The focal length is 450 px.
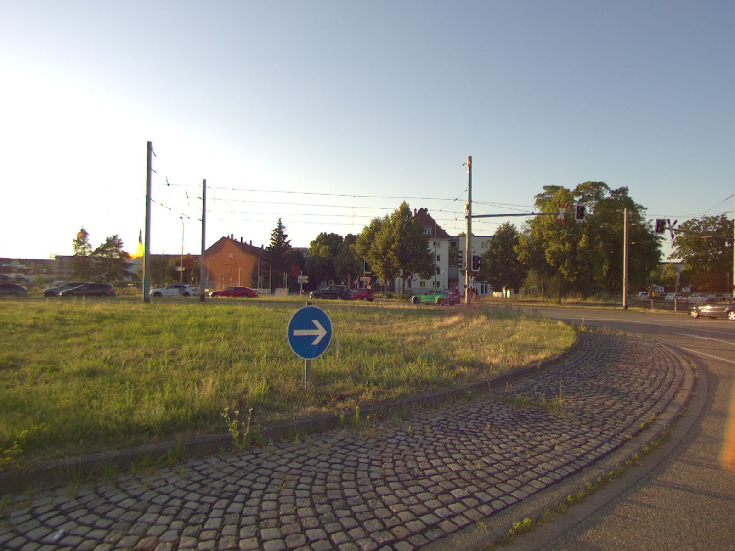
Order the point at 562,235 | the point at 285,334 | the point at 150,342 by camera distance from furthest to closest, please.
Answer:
the point at 562,235 → the point at 150,342 → the point at 285,334

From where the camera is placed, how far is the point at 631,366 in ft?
25.5

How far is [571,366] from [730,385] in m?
2.14

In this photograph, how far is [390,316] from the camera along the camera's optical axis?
15.5 metres

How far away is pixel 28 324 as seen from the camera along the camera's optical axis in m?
10.0

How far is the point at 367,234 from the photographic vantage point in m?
69.2

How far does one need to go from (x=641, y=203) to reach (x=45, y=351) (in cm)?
6683

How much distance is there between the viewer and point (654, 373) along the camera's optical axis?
291 inches

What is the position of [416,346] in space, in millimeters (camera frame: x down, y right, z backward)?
(1160, 833, -7653)

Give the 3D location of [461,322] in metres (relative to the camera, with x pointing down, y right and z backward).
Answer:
(1.41, 2.93, -14.21)

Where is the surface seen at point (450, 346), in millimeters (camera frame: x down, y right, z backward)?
(1354, 1637, -8942)

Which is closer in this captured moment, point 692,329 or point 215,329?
point 215,329

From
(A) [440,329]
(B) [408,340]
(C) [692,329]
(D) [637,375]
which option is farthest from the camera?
(C) [692,329]

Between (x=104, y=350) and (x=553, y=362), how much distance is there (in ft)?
23.5

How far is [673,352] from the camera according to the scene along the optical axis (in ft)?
31.8

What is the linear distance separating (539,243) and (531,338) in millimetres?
40486

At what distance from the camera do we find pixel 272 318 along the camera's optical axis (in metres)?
12.1

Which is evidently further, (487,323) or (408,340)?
(487,323)

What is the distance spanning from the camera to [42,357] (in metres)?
6.10

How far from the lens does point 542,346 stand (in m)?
9.06

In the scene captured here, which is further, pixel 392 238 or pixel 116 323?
pixel 392 238

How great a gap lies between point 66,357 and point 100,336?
2855 millimetres

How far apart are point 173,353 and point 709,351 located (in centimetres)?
1155
